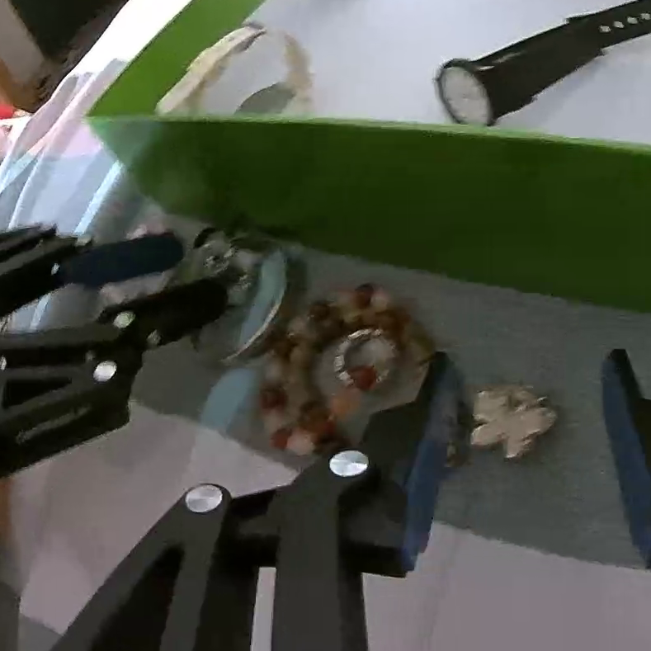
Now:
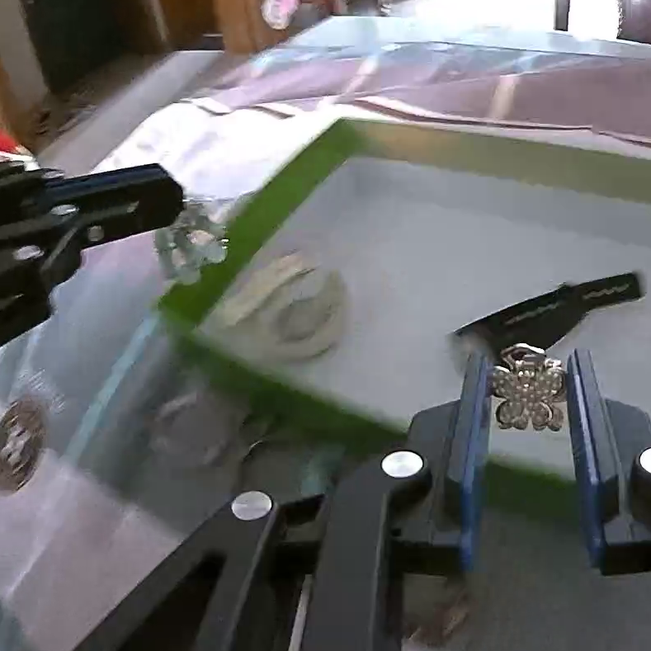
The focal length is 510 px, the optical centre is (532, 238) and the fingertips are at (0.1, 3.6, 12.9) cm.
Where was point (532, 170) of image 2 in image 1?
out of view
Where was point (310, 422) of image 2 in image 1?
[267, 221]
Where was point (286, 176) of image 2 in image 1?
out of view
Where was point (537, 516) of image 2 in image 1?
[563, 294]
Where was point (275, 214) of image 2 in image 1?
[231, 15]
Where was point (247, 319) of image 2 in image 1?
[189, 98]
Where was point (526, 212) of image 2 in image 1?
out of view
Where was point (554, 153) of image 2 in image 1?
out of view
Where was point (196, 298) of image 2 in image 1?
[140, 99]
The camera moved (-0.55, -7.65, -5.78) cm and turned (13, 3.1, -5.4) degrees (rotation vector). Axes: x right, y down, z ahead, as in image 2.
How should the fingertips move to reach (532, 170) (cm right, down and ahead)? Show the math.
Match in image 1: out of view, so can't triangulate
Depth ≈ 33.4 cm
Right of the camera = (x - centre x) * depth / focal length = (532 - 532) * 33.4 / 510 = 0.0 cm
Down from the camera = (y - centre y) * depth / focal length = (170 - 238) * 33.4 / 510 = -4.5 cm
Offset = (right, down, depth) - fingertips = (0.0, -4.5, 33.4) - (0.1, 3.6, 12.9) = (-0.1, -8.1, 20.5) cm
Between the fingers? no
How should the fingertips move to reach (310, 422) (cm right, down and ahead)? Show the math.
Match in image 1: (267, 221)
Lens distortion: too large to triangulate
Depth ≈ 21.9 cm
Right of the camera ≈ -10.8 cm
Down from the camera ≈ 8.9 cm
Offset = (right, down, depth) - fingertips = (-10.8, 8.9, 21.9) - (0.1, 3.6, 12.9) = (-10.9, 5.3, 9.0) cm
Between the fingers? no
